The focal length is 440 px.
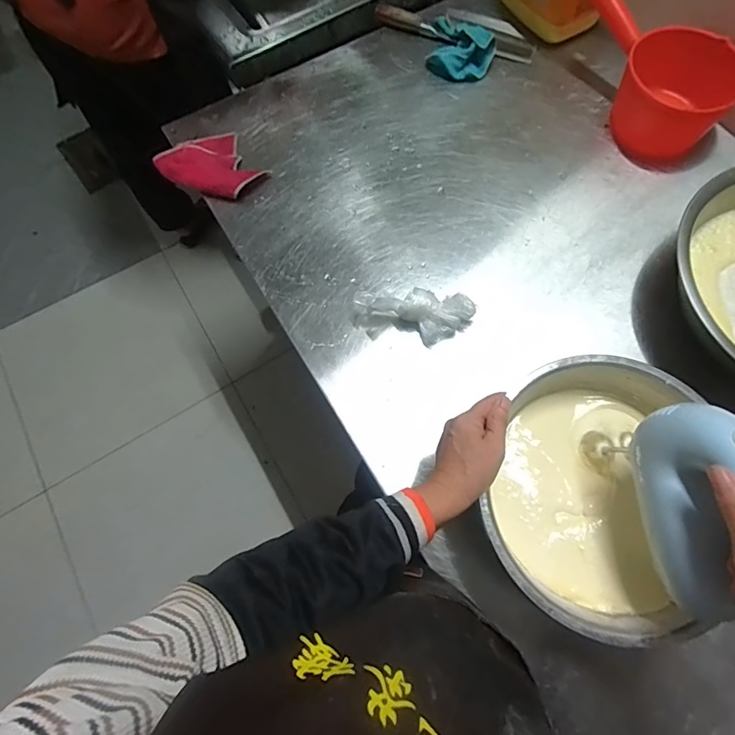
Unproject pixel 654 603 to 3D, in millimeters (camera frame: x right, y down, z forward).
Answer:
(286, 234, 417)

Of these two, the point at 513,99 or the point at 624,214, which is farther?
the point at 513,99

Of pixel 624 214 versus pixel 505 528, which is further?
pixel 624 214

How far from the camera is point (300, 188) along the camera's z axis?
2.319 ft

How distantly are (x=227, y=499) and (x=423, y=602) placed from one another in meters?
1.077

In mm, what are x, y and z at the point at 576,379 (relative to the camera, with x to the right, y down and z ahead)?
(242, 13, 482)

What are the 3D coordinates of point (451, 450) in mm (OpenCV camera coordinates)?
(84, 80, 424)

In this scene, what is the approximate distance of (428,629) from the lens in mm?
362

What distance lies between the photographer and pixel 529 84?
0.734m

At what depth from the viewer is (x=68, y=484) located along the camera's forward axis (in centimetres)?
138.8

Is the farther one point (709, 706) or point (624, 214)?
point (624, 214)

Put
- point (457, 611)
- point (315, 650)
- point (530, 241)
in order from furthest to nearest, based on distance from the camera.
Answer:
point (530, 241)
point (457, 611)
point (315, 650)

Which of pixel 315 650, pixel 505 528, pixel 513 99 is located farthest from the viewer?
pixel 513 99

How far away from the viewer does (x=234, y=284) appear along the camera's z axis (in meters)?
1.461

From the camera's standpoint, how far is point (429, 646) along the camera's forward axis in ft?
1.120

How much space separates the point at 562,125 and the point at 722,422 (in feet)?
1.970

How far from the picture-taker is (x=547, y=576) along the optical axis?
17.73 inches

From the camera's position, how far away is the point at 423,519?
0.384 metres

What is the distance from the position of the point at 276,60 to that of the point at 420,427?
77.0 centimetres

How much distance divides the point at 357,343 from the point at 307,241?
0.616 ft

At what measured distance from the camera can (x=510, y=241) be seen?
0.640 m

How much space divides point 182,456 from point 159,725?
1258 mm

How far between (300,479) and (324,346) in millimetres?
838
